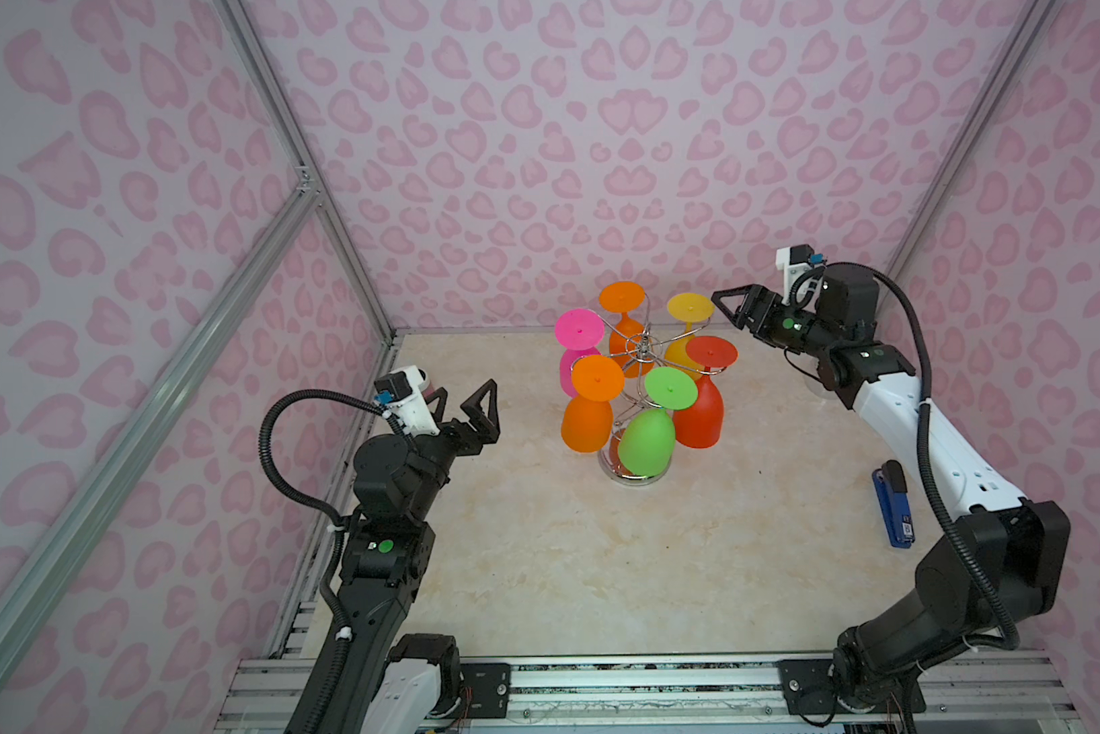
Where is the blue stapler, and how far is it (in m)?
(888, 480), 0.926 m
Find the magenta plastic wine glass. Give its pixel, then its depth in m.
(579, 332), 0.767 m
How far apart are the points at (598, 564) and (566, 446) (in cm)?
22.3
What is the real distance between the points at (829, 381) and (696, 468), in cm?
42.6
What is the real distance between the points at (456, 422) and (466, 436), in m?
0.027
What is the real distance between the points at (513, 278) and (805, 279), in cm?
67.1
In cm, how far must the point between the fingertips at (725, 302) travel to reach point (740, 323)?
9.5
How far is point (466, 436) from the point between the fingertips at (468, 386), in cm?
10.4
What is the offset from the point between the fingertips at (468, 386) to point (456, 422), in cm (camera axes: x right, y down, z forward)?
1.1, 4.2, -9.8
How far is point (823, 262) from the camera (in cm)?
70.9
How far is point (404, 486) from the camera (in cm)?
54.6
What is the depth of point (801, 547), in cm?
88.9
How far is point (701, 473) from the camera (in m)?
0.975
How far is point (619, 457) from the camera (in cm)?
78.8
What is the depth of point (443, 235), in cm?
106.5
